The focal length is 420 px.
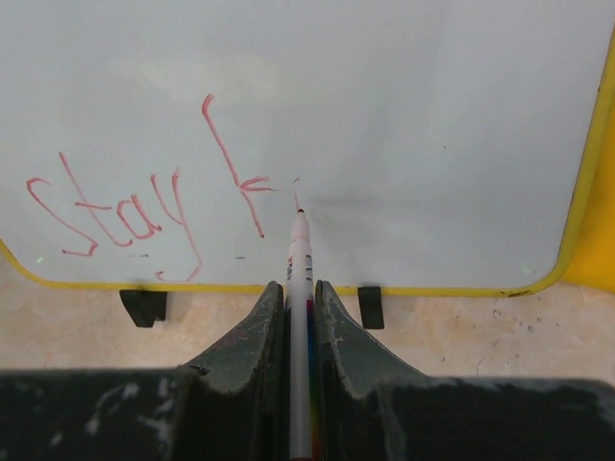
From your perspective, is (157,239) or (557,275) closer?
(557,275)

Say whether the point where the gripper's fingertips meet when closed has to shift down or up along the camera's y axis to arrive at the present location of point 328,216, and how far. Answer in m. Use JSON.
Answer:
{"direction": "up", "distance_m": 0.029}

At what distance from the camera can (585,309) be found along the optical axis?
0.24 meters

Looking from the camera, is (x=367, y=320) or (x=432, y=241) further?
(x=367, y=320)

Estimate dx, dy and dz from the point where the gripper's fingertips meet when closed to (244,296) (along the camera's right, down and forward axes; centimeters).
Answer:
(-4.2, 2.5, 14.2)

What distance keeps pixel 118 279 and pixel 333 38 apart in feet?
0.70

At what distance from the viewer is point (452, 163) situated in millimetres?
195

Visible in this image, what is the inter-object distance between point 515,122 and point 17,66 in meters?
0.23

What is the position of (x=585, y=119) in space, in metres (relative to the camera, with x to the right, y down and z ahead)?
(0.118, -0.047, 0.172)

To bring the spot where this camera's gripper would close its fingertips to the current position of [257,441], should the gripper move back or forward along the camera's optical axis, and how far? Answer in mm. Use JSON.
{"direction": "back", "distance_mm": 85}

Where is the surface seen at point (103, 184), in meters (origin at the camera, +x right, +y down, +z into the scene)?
(-0.116, -0.026, 0.237)

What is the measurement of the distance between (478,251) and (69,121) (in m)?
0.22

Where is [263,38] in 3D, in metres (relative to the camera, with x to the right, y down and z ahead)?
(-0.018, -0.081, 0.175)

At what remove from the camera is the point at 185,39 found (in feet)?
0.59

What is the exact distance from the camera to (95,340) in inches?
12.08

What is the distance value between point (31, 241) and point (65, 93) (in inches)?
4.81

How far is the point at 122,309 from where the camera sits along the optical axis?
0.31 m

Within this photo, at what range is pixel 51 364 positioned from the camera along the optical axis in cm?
30.9

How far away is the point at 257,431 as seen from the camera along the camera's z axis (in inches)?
2.53

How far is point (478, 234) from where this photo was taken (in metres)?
0.21

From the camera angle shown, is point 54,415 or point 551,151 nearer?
point 54,415

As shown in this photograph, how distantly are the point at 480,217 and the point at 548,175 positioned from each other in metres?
0.04

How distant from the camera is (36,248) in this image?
0.921ft

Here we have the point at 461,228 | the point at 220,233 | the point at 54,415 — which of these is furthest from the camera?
the point at 220,233

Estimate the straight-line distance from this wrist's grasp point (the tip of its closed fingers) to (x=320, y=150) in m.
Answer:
0.08

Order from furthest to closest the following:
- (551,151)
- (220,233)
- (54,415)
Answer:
(220,233)
(551,151)
(54,415)

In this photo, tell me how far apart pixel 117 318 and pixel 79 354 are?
0.127ft
